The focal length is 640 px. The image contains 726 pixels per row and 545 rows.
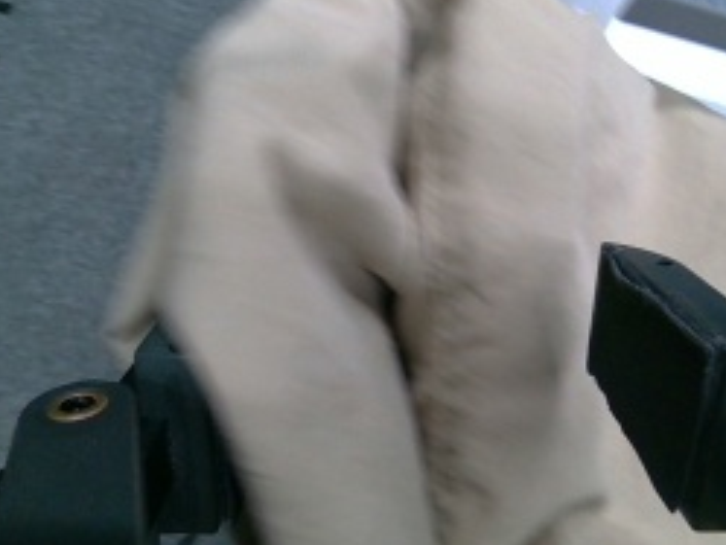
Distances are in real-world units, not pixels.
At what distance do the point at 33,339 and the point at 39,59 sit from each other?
0.426 metres

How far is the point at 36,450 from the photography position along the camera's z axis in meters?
0.066

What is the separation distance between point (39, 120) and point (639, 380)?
997 millimetres

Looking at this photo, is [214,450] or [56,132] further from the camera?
[56,132]

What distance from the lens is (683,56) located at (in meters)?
0.200

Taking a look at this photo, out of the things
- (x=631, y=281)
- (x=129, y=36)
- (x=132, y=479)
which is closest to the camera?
(x=132, y=479)

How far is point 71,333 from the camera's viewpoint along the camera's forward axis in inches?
32.42

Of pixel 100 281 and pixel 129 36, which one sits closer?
pixel 100 281

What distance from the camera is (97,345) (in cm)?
82.2

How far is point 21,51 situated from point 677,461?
1087mm

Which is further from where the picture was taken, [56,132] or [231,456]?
[56,132]

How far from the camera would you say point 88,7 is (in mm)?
1000

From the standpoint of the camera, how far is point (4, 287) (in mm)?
832

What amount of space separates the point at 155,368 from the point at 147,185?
2.903 feet

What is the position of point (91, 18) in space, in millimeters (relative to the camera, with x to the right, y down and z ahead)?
(-414, -389, 993)

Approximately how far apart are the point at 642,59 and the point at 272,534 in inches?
7.53

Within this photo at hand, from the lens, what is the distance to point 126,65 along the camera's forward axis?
3.186 feet

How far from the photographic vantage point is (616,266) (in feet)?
0.310

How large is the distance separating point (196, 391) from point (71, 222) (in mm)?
881

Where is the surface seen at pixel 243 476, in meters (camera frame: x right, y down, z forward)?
(-0.015, 0.026, 0.081)

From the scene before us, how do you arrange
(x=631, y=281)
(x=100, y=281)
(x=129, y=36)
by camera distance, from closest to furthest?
(x=631, y=281) < (x=100, y=281) < (x=129, y=36)

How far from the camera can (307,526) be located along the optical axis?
82mm

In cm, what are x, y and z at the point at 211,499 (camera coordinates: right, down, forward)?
(-1.8, 2.8, 7.8)
